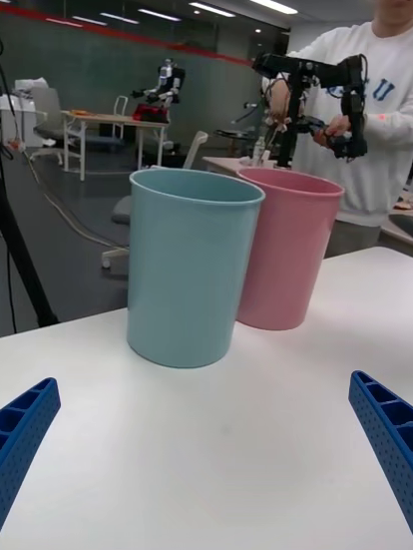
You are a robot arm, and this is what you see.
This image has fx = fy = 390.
What is the depth value of the point at (242, 36)?

about 5.35 meters

Q: distance between the point at (109, 11) and the point at (178, 419)?

about 5.53 meters

Guess how far the point at (109, 11) is from the lens.

about 4.67 meters

How far is the point at (238, 263) located from the point at (373, 227)?

about 0.91 meters

Depth to the point at (80, 169), please.

about 4.39 meters

Can you tell how far the point at (238, 263) is from the camera?

about 0.42 meters

